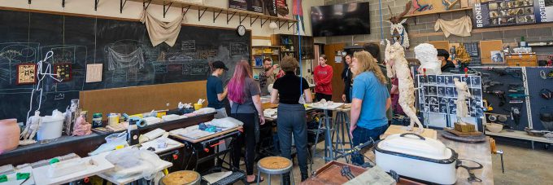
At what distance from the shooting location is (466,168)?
139 cm

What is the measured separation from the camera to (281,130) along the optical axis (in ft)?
8.96

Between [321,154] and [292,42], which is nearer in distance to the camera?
[321,154]

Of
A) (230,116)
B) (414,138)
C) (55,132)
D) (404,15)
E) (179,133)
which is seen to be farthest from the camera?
(404,15)

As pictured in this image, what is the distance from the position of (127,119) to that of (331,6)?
5669 mm

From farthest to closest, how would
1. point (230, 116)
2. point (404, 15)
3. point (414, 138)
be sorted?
point (404, 15) → point (230, 116) → point (414, 138)

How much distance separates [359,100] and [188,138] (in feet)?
5.11

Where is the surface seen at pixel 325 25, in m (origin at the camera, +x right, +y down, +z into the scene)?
(1.29, -1.74, 6.97)

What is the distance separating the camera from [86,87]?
345 centimetres

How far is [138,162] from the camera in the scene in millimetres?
1756

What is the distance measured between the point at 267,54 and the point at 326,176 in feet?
15.2

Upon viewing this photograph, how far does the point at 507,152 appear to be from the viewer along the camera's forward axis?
12.6ft

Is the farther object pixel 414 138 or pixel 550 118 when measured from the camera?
pixel 550 118

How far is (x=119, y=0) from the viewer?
372 centimetres

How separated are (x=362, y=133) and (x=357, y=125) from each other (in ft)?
0.25

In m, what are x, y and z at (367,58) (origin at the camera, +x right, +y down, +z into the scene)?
(0.74, -0.28, 2.18)

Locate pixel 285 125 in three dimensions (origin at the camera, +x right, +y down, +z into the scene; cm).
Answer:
(9, 34, 269)

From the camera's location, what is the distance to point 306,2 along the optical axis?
7.06 metres

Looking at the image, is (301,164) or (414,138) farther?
(301,164)

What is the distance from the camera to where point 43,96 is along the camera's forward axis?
3.12m

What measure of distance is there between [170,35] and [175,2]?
20.3 inches

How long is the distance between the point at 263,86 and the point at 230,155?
2.72 meters

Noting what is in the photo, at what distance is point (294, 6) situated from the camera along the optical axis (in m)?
3.61
